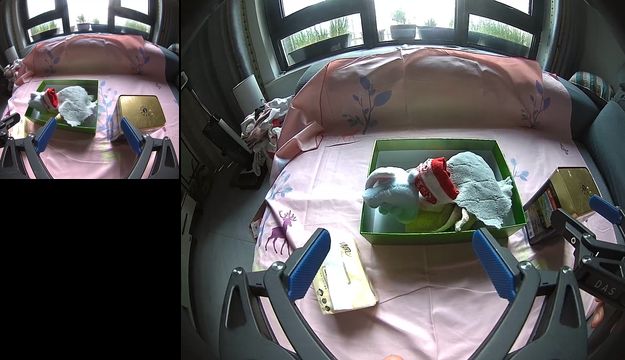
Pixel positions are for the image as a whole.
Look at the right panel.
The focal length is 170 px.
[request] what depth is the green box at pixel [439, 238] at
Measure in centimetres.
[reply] 25.0 cm
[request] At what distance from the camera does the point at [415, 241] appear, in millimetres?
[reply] 266 mm
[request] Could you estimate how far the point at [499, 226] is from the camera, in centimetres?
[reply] 21.8 cm
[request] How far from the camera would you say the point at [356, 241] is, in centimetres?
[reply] 29.9 cm
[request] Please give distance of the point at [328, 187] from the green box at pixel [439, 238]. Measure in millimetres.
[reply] 269 mm
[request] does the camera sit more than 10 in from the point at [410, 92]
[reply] Yep
